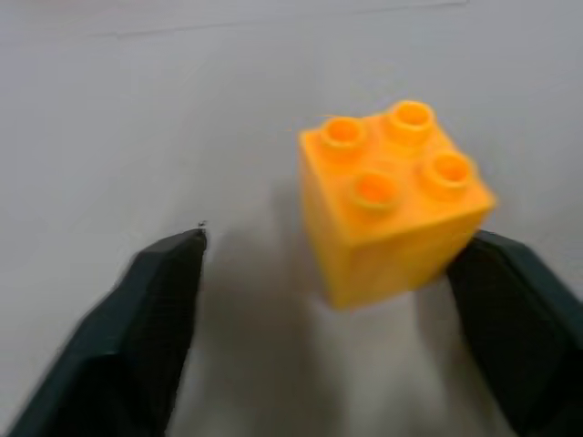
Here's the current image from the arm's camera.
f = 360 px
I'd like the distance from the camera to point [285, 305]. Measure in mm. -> 93 mm.
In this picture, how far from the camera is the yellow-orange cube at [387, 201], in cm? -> 6.7 cm.
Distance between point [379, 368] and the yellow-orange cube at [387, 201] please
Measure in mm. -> 43 mm.
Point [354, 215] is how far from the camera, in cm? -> 6.9 cm.
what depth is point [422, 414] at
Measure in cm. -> 8.0 cm.
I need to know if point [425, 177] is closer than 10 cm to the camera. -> Yes.
